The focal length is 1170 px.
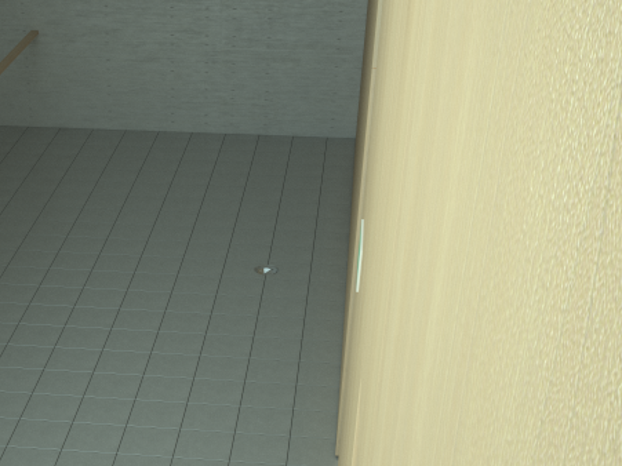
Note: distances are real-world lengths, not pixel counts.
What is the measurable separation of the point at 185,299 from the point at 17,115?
4423 mm

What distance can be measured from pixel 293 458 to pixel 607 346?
6358mm

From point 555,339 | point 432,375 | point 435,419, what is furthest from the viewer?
point 432,375

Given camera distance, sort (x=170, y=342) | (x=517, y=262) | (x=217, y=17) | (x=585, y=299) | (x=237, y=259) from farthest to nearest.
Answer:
(x=217, y=17) > (x=237, y=259) > (x=170, y=342) > (x=517, y=262) > (x=585, y=299)

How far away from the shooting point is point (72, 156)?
37.6 ft

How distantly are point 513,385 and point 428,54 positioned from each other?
1048mm

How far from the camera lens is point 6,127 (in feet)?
40.1

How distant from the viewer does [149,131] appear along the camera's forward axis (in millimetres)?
12223

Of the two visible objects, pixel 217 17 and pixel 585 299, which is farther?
pixel 217 17

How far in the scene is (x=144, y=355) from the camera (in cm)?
778

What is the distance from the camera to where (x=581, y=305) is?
0.46 m

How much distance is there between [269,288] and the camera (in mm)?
8846

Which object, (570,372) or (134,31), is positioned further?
(134,31)

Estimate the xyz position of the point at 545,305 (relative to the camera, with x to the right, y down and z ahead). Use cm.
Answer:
(10, 3, 53)

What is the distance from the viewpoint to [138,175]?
11025mm

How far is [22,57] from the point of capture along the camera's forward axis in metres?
12.1

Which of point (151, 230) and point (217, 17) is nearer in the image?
point (151, 230)

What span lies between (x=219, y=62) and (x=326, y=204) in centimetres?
222

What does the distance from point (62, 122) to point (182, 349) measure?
16.3 ft

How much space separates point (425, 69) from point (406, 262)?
0.23m

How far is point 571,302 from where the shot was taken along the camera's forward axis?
477 millimetres

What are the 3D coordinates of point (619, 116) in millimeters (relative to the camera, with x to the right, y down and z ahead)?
(102, -34, 442)

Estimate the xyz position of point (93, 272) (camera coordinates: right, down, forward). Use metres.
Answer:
(-1.60, 0.25, 9.00)
